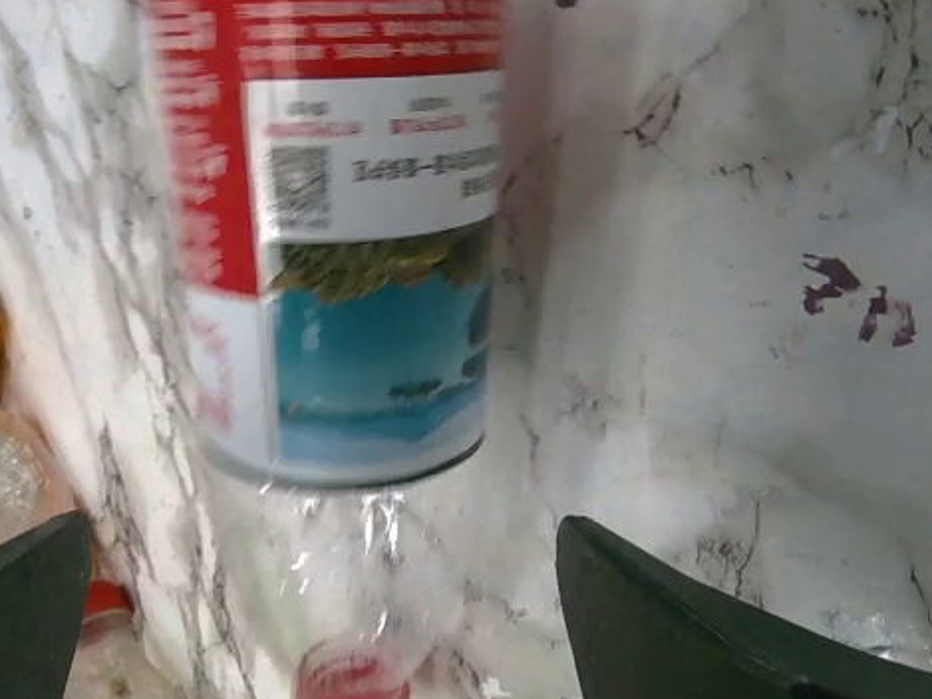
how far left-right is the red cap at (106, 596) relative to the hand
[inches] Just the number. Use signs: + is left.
4.2
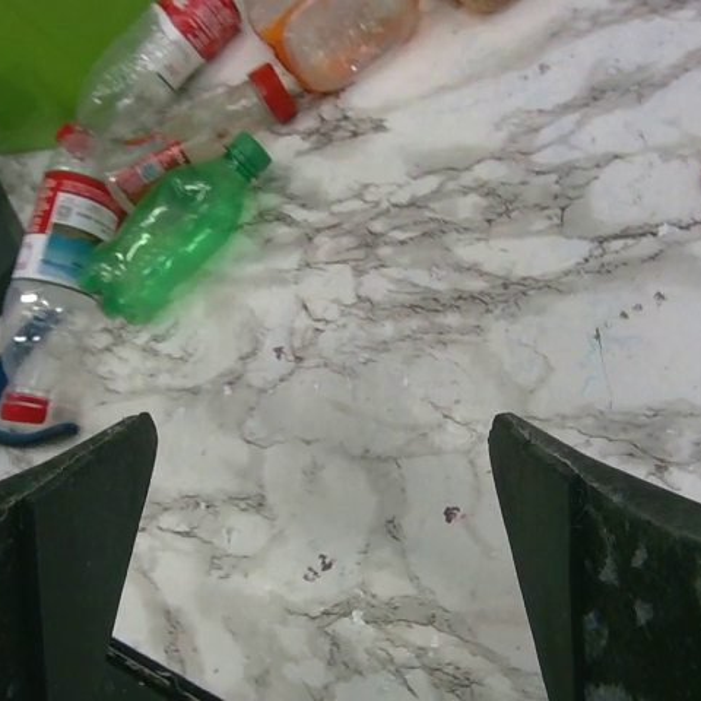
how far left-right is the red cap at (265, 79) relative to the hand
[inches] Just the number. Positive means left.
1.8
